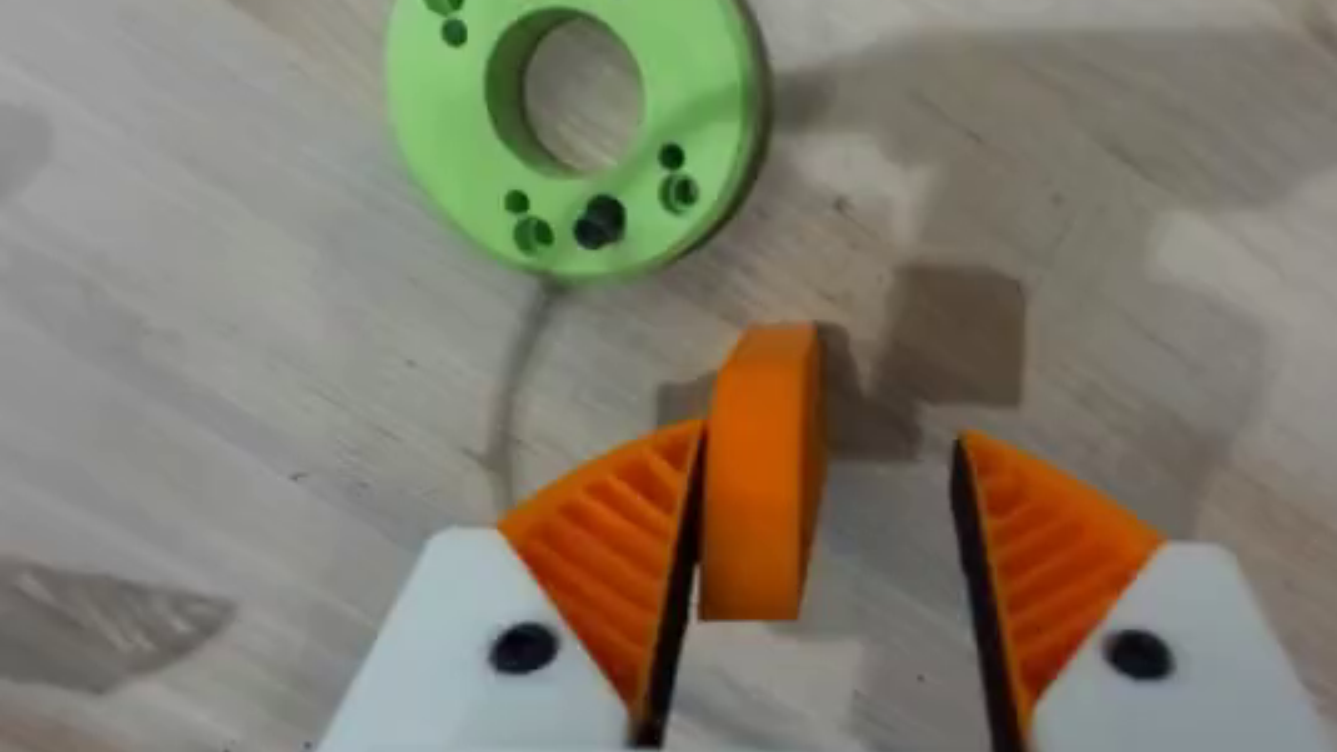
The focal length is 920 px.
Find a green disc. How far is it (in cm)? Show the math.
Position in the image: (578, 226)
Edges: (396, 131), (763, 131)
Size in the image = 763 − 396 = 367 px
True size ≈ 8.8 cm
Distance = focal length × true size / size in the image = 920 × 8.8 / 367 = 22.1 cm
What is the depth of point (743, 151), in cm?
21.6
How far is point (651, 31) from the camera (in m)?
0.206
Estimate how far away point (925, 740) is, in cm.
28.2
